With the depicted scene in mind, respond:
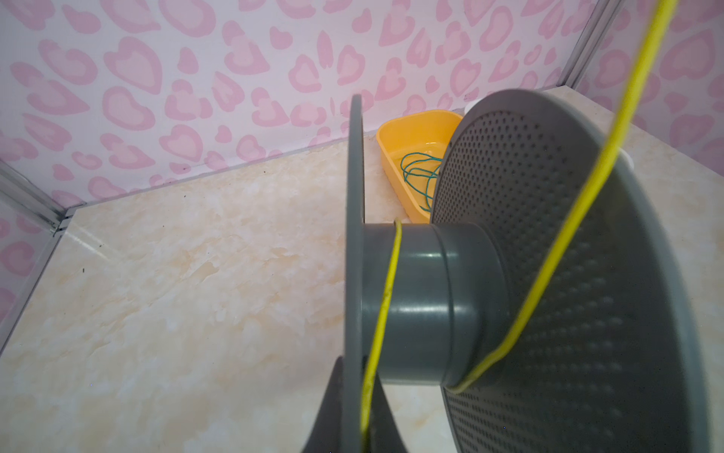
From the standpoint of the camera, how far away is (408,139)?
0.496 meters

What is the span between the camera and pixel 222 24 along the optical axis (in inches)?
15.57

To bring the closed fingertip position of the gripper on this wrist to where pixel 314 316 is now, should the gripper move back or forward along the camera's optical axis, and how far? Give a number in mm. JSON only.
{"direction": "forward", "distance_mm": 240}

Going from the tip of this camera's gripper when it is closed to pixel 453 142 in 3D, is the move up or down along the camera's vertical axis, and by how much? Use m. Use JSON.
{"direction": "up", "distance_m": 0.096}

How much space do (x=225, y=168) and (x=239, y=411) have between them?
0.436 meters

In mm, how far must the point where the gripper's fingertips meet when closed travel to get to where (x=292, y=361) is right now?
243

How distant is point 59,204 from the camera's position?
51.7 cm

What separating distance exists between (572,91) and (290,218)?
70.8cm

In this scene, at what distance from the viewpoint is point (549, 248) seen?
8.3 cm

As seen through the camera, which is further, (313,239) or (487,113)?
(313,239)

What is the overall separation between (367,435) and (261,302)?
32.3 cm

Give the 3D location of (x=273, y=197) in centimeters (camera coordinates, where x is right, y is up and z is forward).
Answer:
(-14.7, 5.1, 47.0)

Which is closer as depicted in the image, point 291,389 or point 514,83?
point 291,389

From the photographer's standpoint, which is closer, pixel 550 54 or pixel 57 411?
pixel 57 411

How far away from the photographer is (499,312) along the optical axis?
104mm

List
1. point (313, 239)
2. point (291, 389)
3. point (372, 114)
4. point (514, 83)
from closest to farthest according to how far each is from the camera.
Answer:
1. point (291, 389)
2. point (313, 239)
3. point (372, 114)
4. point (514, 83)

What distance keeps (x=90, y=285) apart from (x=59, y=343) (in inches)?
3.14

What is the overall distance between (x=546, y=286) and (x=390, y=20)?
521 mm

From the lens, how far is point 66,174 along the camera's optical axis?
1.576 feet

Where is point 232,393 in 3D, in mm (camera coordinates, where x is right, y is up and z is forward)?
(-137, -177, 289)

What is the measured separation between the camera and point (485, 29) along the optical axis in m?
0.510

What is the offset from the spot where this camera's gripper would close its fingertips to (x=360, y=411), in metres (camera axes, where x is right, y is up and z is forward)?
(0.003, 0.012, -0.037)

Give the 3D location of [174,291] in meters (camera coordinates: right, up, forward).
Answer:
(-0.260, -0.089, 0.371)

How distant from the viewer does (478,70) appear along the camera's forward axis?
0.568m

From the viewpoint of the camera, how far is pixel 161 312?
1.164 feet

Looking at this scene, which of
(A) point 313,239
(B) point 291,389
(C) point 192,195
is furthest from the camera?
(C) point 192,195

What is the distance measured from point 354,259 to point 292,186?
438mm
